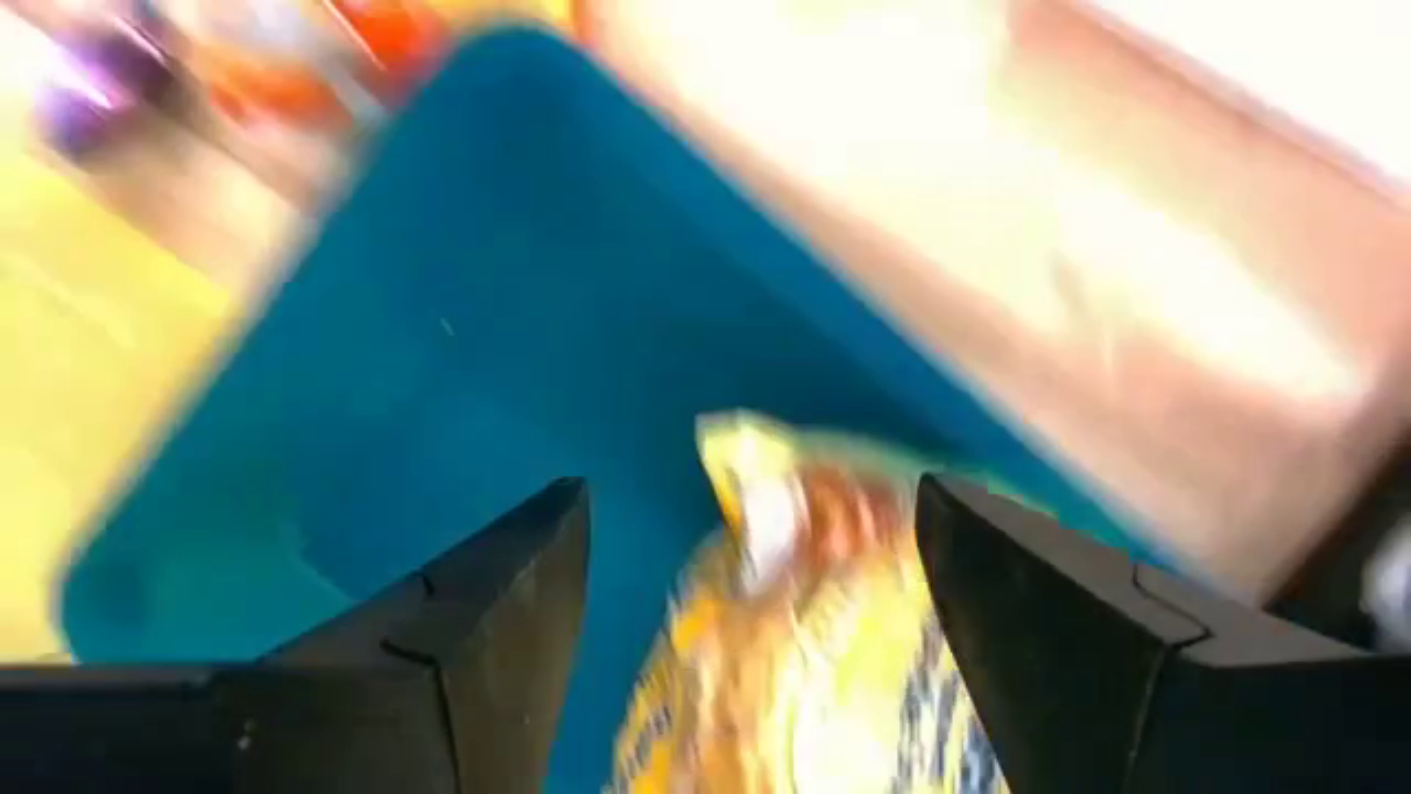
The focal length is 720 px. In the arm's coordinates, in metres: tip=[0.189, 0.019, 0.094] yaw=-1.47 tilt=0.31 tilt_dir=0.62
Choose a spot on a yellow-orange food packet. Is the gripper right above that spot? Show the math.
Yellow-orange food packet: at (821, 629)
Spot straight below the gripper: (788, 447)
Offset right in the picture ≈ 0.008 m
Offset up in the picture ≈ -0.040 m
Picture right, in the arm's axes = (cos(yaw), sin(yaw)) = (cos(-1.47), sin(-1.47)) = (0.101, -0.995)
Picture up, in the arm's axes = (-sin(yaw), cos(yaw)) = (0.995, 0.101)
Move = offset right · picture right + offset up · picture up = 0.008 · (0.101, -0.995) + (-0.040) · (0.995, 0.101) = (-0.039, -0.012) m
Target = tip + move = (0.189, 0.019) + (-0.039, -0.012) = (0.150, 0.007) m
Distance to move = √((-0.039)² + (-0.012)²) = 0.041 m
Lined up (within 0.02 m)? 0.041 ≥ 0.02, so no
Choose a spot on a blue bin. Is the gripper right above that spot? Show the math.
Blue bin: at (497, 309)
Spot straight below the gripper: (788, 447)
Offset right in the picture ≈ -0.090 m
Offset up in the picture ≈ 0.033 m
Picture right, in the arm's axes = (cos(yaw), sin(yaw)) = (cos(-1.47), sin(-1.47)) = (0.101, -0.995)
Picture up, in the arm's axes = (-sin(yaw), cos(yaw)) = (0.995, 0.101)
Move = offset right · picture right + offset up · picture up = -0.090 · (0.101, -0.995) + 0.033 · (0.995, 0.101) = (0.024, 0.093) m
Target = tip + move = (0.189, 0.019) + (0.024, 0.093) = (0.213, 0.112) m
Distance to move = √(0.024² + 0.093²) = 0.096 m
Lined up (within 0.02 m)? 0.096 ≥ 0.02, so no
